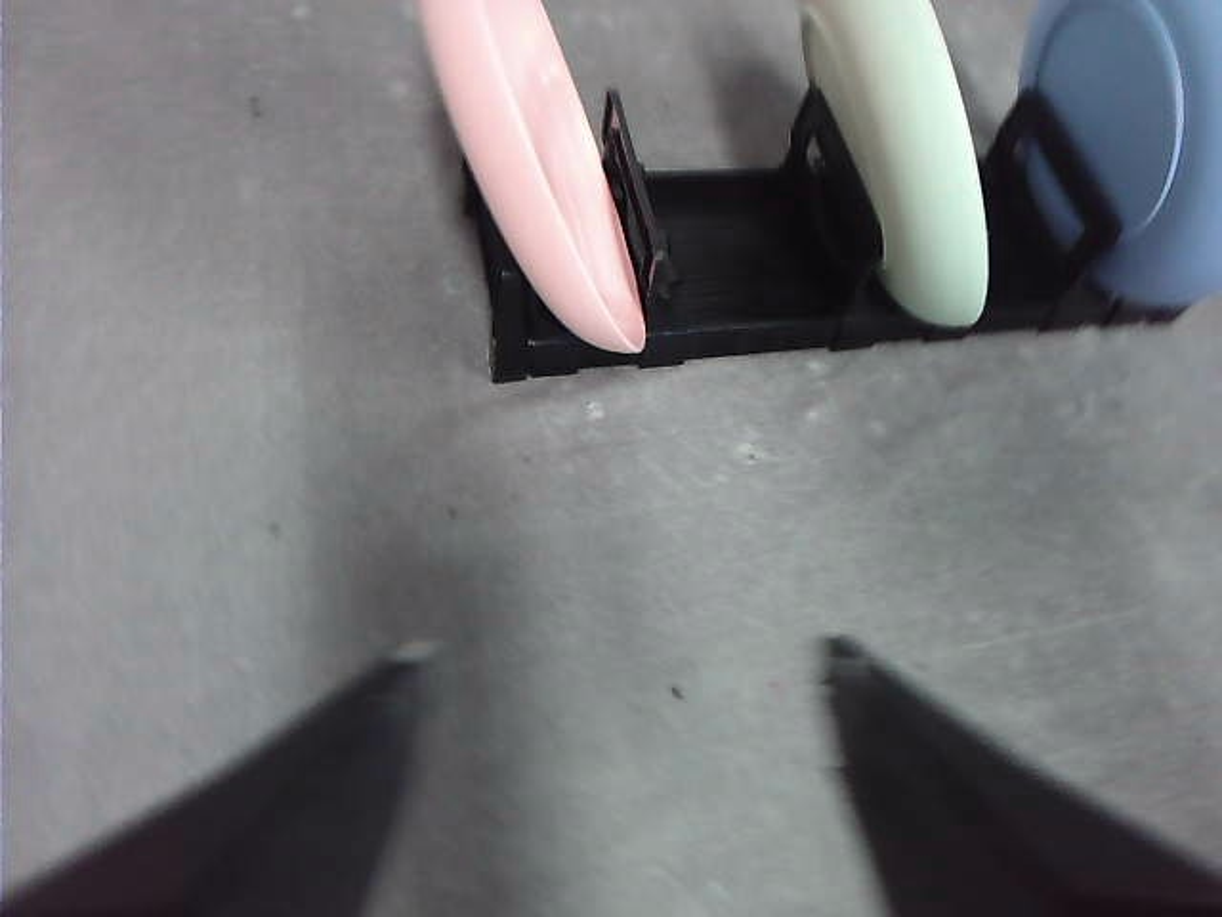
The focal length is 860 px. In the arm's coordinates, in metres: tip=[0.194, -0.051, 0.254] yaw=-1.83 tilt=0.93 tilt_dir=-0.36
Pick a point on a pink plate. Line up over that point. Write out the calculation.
Pink plate: at (537, 165)
Where the gripper would land: (545, 884)
Offset right in the image: about -0.019 m
Offset up in the image: about 0.186 m
Image right, in the arm's axes = (cos(yaw), sin(yaw)) = (cos(-1.83), sin(-1.83)) = (-0.256, -0.967)
Image up, in the arm's axes = (-sin(yaw), cos(yaw)) = (0.967, -0.256)
Move = offset right * image right + offset up * image up = -0.019 * (-0.256, -0.967) + 0.186 * (0.967, -0.256) = (0.185, -0.029) m
New position = tip + move = (0.194, -0.051) + (0.185, -0.029) = (0.379, -0.080) m
Length of the move = sqrt(0.185^2 + (-0.029)^2) = 0.187 m
Lined up before the move (within 0.02 m)? 0.187 >= 0.02, so no
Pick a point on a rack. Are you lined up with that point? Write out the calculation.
Rack: at (736, 258)
Where the gripper would land: (545, 884)
Offset right in the image: about 0.088 m
Offset up in the image: about 0.302 m
Image right, in the arm's axes = (cos(yaw), sin(yaw)) = (cos(-1.83), sin(-1.83)) = (-0.256, -0.967)
Image up, in the arm's axes = (-sin(yaw), cos(yaw)) = (0.967, -0.256)
Move = offset right * image right + offset up * image up = 0.088 * (-0.256, -0.967) + 0.302 * (0.967, -0.256) = (0.270, -0.162) m
New position = tip + move = (0.194, -0.051) + (0.270, -0.162) = (0.464, -0.213) m
Length of the move = sqrt(0.270^2 + (-0.162)^2) = 0.315 m
Lined up (within 0.02 m)? 0.315 >= 0.02, so no
